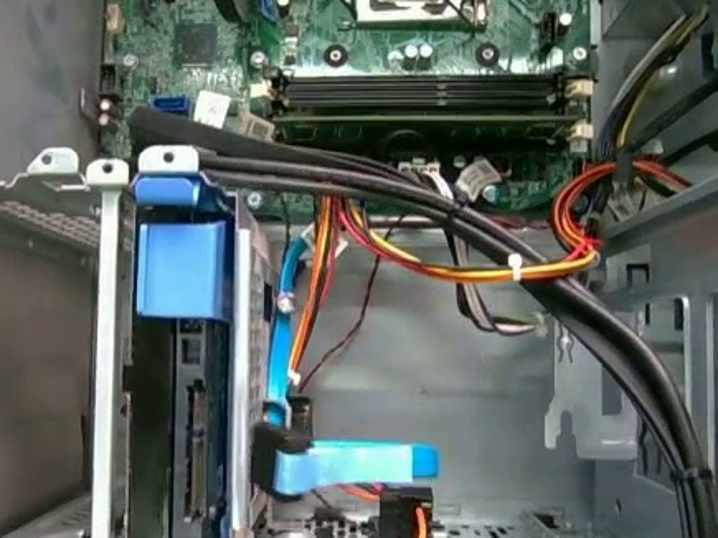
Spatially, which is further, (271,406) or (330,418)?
(330,418)

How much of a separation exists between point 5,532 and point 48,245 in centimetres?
11.9

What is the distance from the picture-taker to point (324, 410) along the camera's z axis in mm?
333

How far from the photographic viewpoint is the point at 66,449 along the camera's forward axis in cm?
28.8

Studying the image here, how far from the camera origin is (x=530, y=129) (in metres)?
0.315

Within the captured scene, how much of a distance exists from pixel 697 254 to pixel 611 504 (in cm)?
12.8

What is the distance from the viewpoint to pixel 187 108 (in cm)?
33.1

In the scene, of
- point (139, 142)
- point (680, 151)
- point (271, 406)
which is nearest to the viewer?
point (271, 406)

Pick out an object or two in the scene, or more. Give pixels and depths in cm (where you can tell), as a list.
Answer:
- disk (188, 444): 18.2 cm
- blue data cable (354, 466)

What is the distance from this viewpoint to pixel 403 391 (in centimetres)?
33.7

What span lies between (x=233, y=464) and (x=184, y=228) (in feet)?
0.246

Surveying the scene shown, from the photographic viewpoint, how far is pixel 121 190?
188 millimetres

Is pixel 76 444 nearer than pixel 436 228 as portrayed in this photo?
Yes

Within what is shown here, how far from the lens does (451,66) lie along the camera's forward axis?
341mm

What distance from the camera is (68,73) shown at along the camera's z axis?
303 millimetres

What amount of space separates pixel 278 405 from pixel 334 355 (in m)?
0.092

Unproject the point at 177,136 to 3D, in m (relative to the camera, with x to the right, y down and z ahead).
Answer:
(-0.074, -0.054, 0.264)

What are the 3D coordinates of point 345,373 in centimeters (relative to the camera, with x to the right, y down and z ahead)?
(-0.7, 5.5, 33.7)
